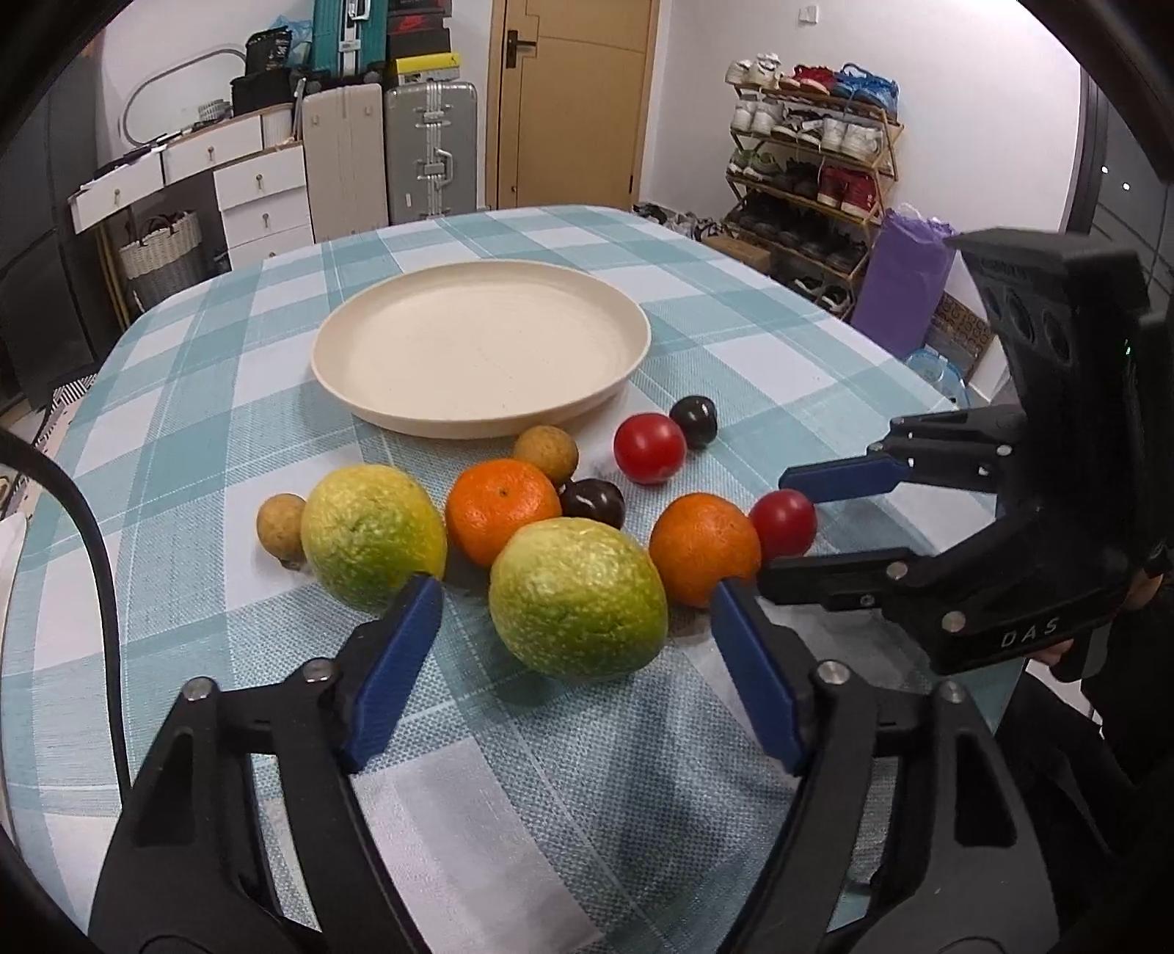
width (the red cherry tomato at (650, 448))	3.5 centimeters
farther from viewpoint the cream plate vs the tan fruit at (544, 445)	the cream plate
deeper object, the shoe rack at (882, 170) vs the red cherry tomato at (650, 448)	the shoe rack
